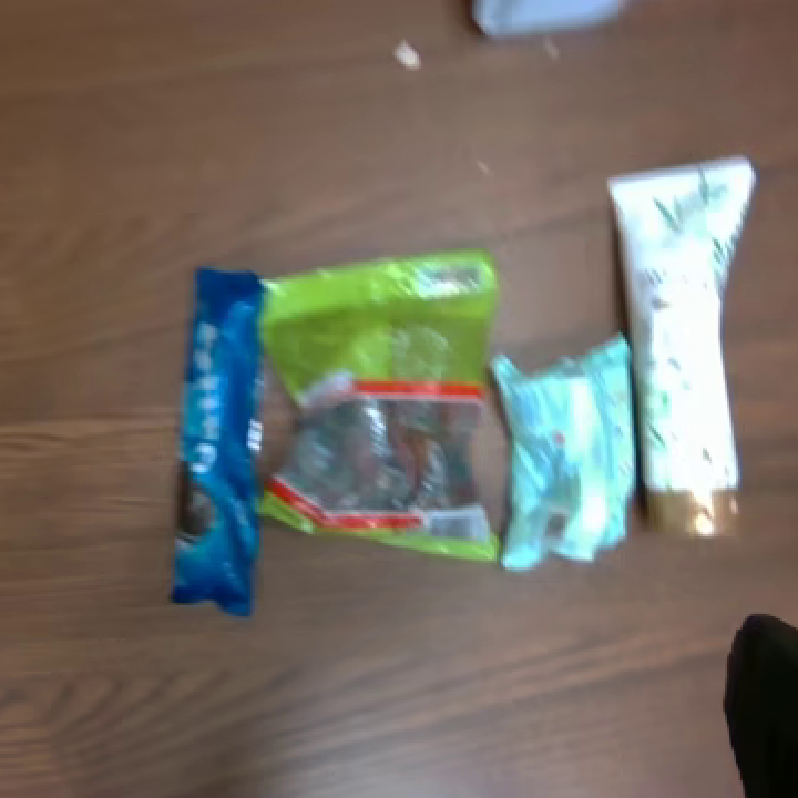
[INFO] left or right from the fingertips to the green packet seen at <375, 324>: right
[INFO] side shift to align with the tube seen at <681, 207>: right: 20.0 centimetres
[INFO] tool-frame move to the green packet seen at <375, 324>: right: 2.2 centimetres, down: 7.0 centimetres, forward: 31.7 centimetres
